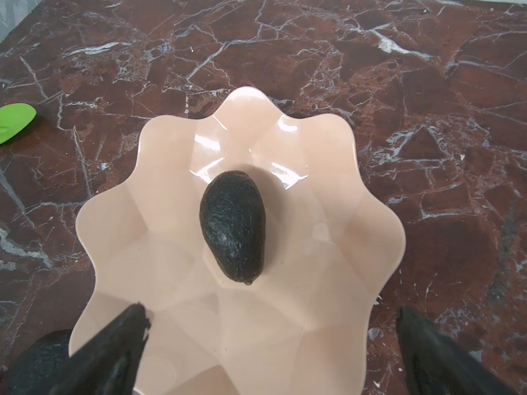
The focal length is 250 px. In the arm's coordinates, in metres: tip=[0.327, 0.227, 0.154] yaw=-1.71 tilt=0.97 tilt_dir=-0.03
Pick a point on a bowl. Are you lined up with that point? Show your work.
Bowl: at (364, 256)
Going straight down, the gripper lands at: (290, 315)
Offset right in the image: about 0.059 m
Offset up in the image: about 0.035 m
Image right, in the arm's axes = (cos(yaw), sin(yaw)) = (cos(-1.71), sin(-1.71)) = (-0.139, -0.990)
Image up, in the arm's axes = (-sin(yaw), cos(yaw)) = (0.990, -0.139)
Move = offset right * image right + offset up * image up = 0.059 * (-0.139, -0.990) + 0.035 * (0.990, -0.139) = (0.026, -0.063) m
Goal = tip + move = (0.327, 0.227) + (0.026, -0.063) = (0.353, 0.164) m
Length of the move = sqrt(0.026^2 + (-0.063)^2) = 0.068 m
Lined up (within 0.02 m)? 0.068 >= 0.02, so no
